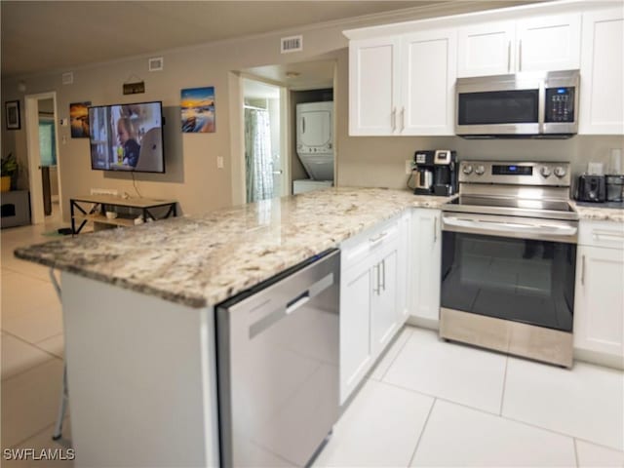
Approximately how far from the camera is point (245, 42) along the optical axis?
4324 mm

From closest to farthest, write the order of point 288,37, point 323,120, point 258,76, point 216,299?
1. point 216,299
2. point 288,37
3. point 258,76
4. point 323,120

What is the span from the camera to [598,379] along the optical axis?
8.08 feet

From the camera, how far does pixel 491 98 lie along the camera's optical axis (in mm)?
2787

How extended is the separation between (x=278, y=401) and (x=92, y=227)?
19.2 ft

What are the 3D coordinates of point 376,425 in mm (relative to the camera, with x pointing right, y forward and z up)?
(305, 2066, -902)

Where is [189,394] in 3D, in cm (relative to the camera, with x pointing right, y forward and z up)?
(-34, 121, -44)

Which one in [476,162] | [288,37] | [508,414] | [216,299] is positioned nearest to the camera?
[216,299]

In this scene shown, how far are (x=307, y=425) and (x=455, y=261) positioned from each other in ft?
5.04

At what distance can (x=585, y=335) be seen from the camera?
2.54m

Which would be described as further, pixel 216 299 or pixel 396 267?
pixel 396 267

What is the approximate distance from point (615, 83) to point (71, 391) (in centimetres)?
313

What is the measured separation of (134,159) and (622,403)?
17.2ft

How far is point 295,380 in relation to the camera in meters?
1.57

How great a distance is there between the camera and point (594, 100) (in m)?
2.59

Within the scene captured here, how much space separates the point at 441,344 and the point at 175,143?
149 inches

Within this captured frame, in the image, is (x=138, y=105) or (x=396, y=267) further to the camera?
(x=138, y=105)

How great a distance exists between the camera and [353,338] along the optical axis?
2109mm

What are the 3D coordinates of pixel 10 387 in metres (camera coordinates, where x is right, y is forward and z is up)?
(-1.60, 2.33, -0.81)

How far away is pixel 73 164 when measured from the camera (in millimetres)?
6348

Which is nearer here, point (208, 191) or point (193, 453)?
point (193, 453)

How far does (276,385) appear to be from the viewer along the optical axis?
144 centimetres

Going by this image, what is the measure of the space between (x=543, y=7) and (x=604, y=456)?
7.87 feet
